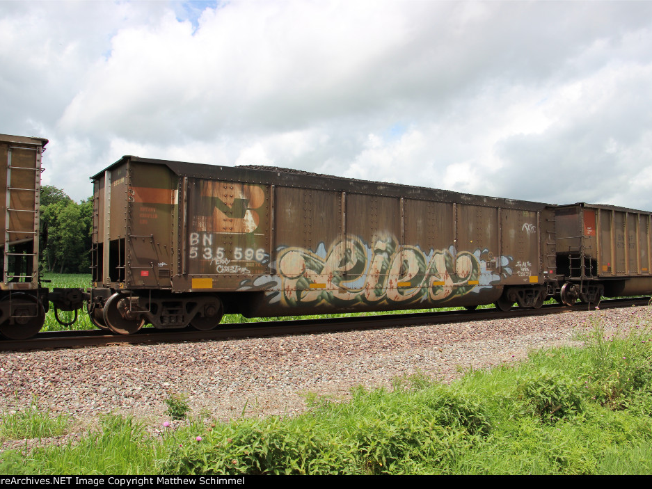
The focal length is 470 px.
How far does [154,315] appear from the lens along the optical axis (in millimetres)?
9267

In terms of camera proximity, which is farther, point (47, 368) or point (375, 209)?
point (375, 209)

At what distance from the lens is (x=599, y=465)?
3.93m

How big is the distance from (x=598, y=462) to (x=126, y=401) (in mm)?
4689

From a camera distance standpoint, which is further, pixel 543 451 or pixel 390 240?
pixel 390 240

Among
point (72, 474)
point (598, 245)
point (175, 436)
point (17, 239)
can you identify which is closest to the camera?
point (72, 474)

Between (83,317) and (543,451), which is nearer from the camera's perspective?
(543,451)

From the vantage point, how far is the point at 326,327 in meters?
10.6

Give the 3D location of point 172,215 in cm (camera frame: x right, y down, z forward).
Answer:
(-314, -60, 950)

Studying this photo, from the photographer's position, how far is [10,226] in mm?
8017

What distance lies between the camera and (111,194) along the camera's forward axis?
1005 cm

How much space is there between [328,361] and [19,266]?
5949mm

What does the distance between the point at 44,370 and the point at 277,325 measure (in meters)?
5.62

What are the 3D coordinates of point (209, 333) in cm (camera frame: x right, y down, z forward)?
(-238, 181, 948)

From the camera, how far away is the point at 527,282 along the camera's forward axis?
48.8ft

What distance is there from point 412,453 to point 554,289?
14239 millimetres

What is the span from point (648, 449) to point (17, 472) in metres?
5.06

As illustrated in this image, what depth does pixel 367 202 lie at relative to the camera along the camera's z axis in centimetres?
1184

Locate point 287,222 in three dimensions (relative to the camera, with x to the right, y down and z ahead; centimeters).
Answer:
(-87, -49, 1064)

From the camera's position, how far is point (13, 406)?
4.85 meters

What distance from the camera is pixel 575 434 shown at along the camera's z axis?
14.5 feet

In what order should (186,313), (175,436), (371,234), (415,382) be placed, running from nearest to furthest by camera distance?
(175,436) < (415,382) < (186,313) < (371,234)

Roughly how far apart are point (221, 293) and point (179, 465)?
7152 millimetres
